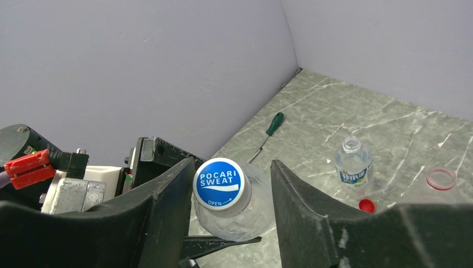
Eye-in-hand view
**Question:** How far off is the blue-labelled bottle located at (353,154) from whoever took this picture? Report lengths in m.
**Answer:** Estimated at 0.449 metres.

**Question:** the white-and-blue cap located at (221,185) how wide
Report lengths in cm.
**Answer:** Around 3.3 centimetres across.

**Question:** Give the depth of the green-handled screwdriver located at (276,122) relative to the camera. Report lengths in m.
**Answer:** It's roughly 0.789 metres from the lens.

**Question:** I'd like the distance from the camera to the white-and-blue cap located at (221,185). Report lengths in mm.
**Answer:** Roughly 126 millimetres.

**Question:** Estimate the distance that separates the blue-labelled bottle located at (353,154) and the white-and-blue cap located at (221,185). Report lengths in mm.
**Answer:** 391 millimetres

